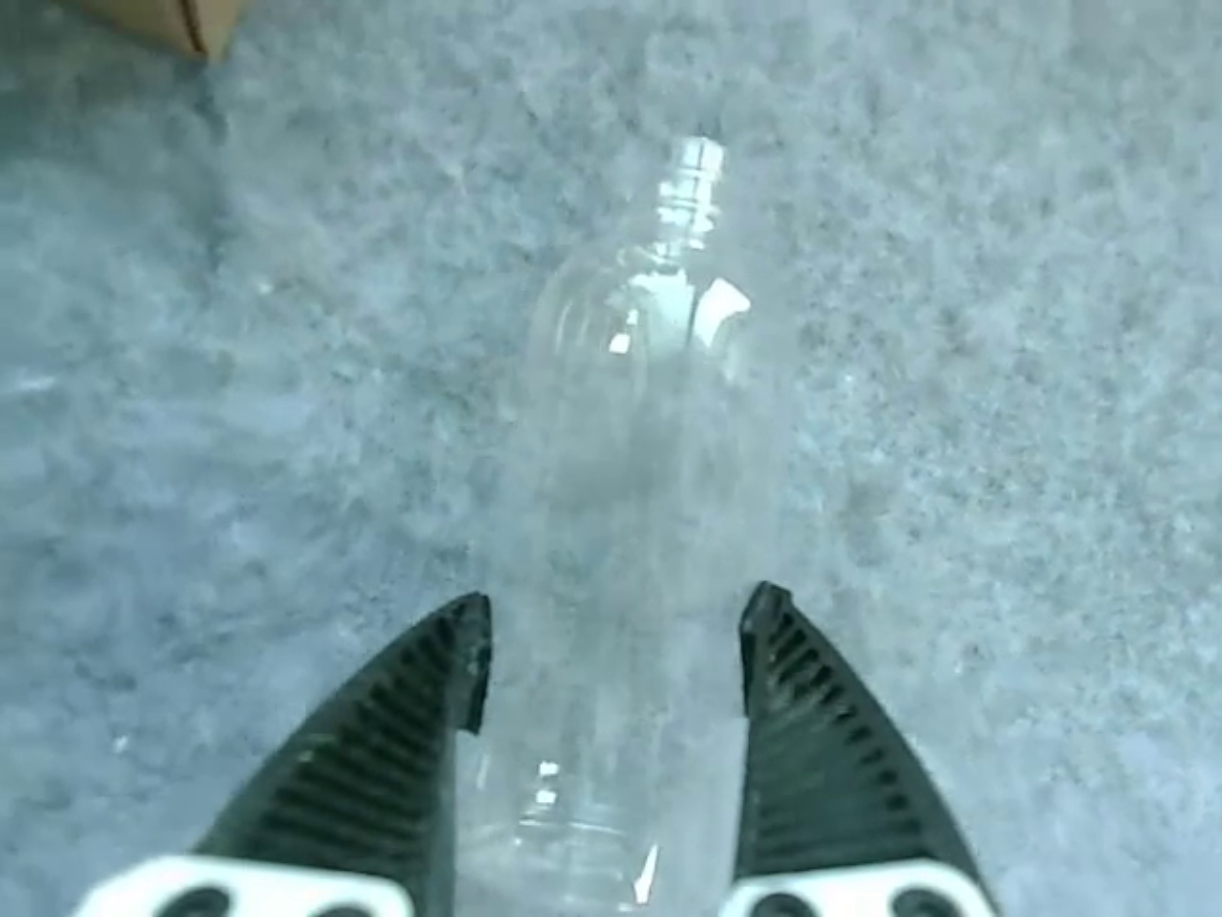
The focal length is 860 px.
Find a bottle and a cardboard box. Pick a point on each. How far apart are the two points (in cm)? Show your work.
Bottle: at (642, 457), depth ≈ 15.3 cm
Cardboard box: at (193, 37), depth ≈ 14.0 cm
Gap across the image ≈ 10.0 cm
Depth gap = 15.3 - 14.0 = 1.3 cm
Straight-line distance = √(gap across the image² + depth gap²) = √(10.0² + 1.3²) = 10.1 cm
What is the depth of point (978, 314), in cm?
18.0
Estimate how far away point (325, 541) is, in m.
0.137
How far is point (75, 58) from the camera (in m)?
0.138
